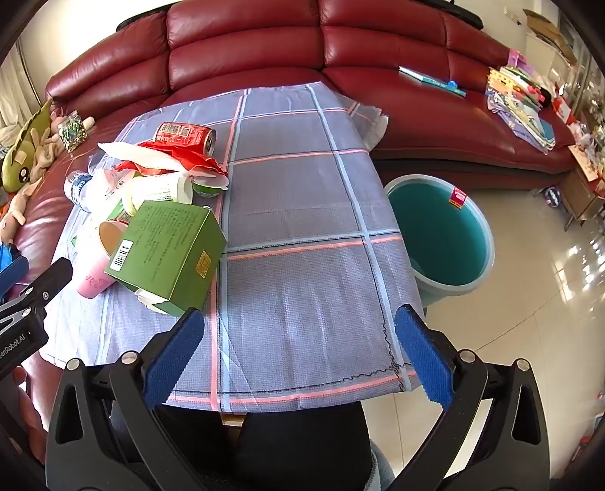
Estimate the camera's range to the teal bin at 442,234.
About 17.4 in.
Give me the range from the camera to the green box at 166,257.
Depth: 7.1 in.
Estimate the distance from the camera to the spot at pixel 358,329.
Approximately 8.1 in.
